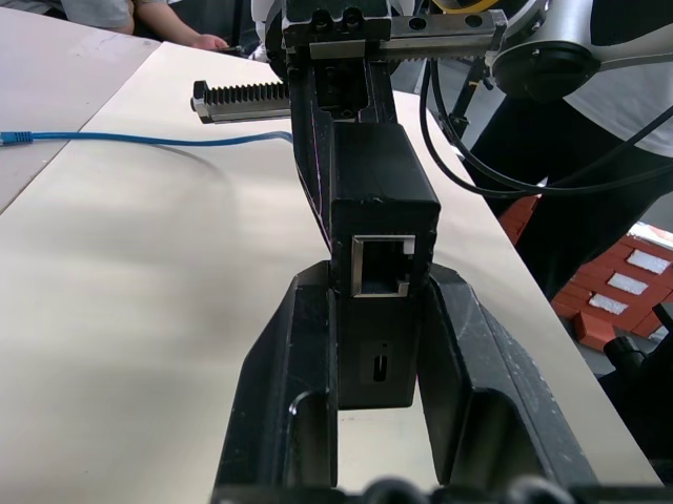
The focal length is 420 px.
Question: In three-dimensional space, how far apart are pixel column 429, row 236 and pixel column 14, row 333? In mm, please. Tell me briefly.
Answer: Best guess: 220 millimeters.

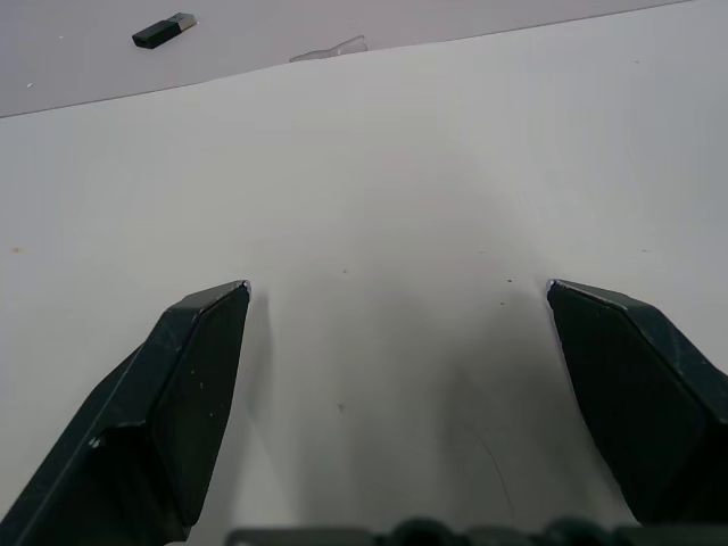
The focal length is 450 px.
Question: In three-dimensional space, how far apart are pixel column 497, row 297 and pixel column 350, row 501? In mm, please. Tell me briefly.
Answer: Best guess: 57 millimeters.

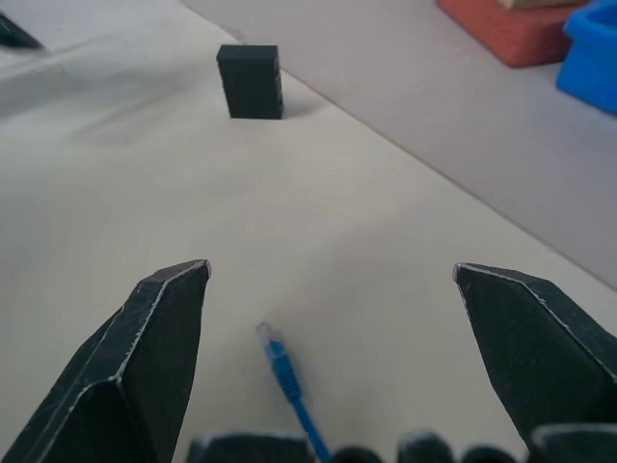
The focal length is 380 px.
Question: In three-dimensional space, how far apart are pixel column 254, row 335 and pixel column 462, row 43? In mm, please. Tell me briefly.
Answer: Best guess: 361 millimeters.

